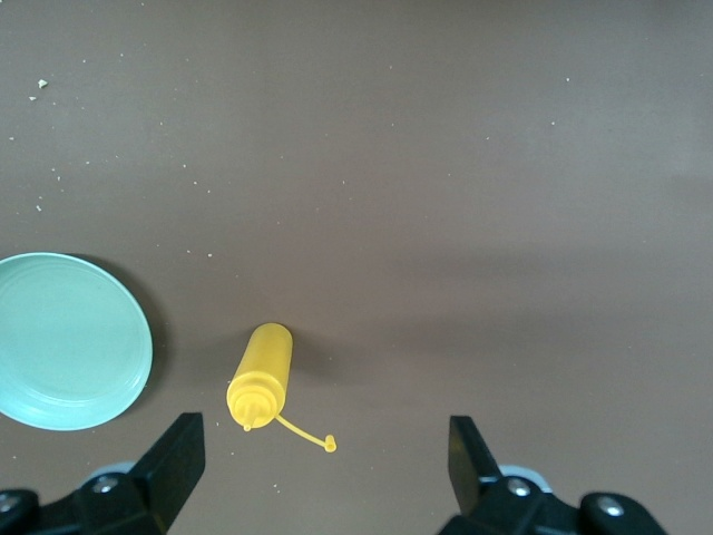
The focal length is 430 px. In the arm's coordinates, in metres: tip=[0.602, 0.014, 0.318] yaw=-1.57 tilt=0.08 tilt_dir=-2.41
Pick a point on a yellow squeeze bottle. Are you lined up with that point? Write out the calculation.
Yellow squeeze bottle: at (256, 396)
Where the gripper would land: (331, 274)
Error right in the picture ~ -0.061 m
Error up in the picture ~ -0.072 m
Picture right, in the arm's axes = (cos(yaw), sin(yaw)) = (cos(-1.57), sin(-1.57)) = (0.001, -1.000)
Picture up, in the arm's axes = (-sin(yaw), cos(yaw)) = (1.000, 0.001)
Move = error right * picture right + error up * picture up = -0.061 * (0.001, -1.000) + (-0.072) * (1.000, 0.001) = (-0.072, 0.061) m
Goal = tip + move = (0.602, 0.014) + (-0.072, 0.061) = (0.530, 0.075) m
Distance to move = sqrt((-0.072)**2 + 0.061**2) = 0.094 m
Lined up (within 0.02 m)? 0.094 >= 0.02, so no
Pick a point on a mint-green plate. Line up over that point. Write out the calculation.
Mint-green plate: at (75, 334)
Where the gripper would land: (331, 274)
Error right in the picture ~ -0.282 m
Error up in the picture ~ -0.062 m
Picture right, in the arm's axes = (cos(yaw), sin(yaw)) = (cos(-1.57), sin(-1.57)) = (0.001, -1.000)
Picture up, in the arm's axes = (-sin(yaw), cos(yaw)) = (1.000, 0.001)
Move = error right * picture right + error up * picture up = -0.282 * (0.001, -1.000) + (-0.062) * (1.000, 0.001) = (-0.062, 0.282) m
Goal = tip + move = (0.602, 0.014) + (-0.062, 0.282) = (0.540, 0.296) m
Distance to move = sqrt((-0.062)**2 + 0.282**2) = 0.289 m
Lined up already (within 0.02 m)? 0.289 >= 0.02, so no
